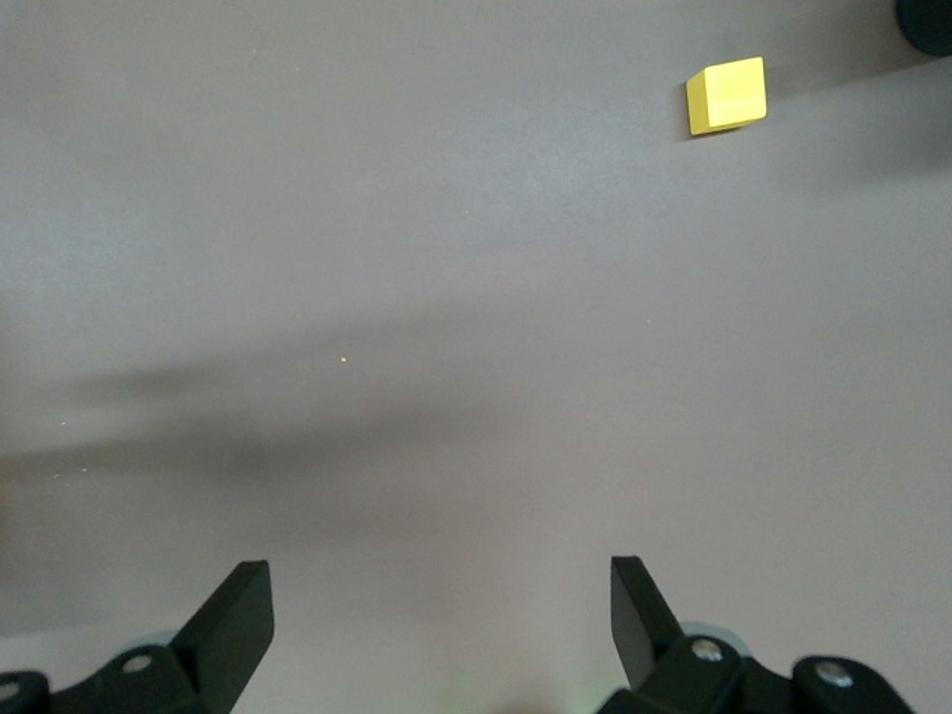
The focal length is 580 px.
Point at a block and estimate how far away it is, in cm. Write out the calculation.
Location: (728, 92)
Edges: (720, 65), (733, 129)
Span in the image = sqrt((733 - 720)**2 + (129 - 65)**2) = 65 px
Physical span ~ 5.4 cm
Distance = focal length * physical span / span in the image = 580 * 5.4 / 65 = 48.2 cm
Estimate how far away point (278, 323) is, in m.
0.582
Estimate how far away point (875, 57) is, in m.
0.524
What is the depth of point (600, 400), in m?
0.591
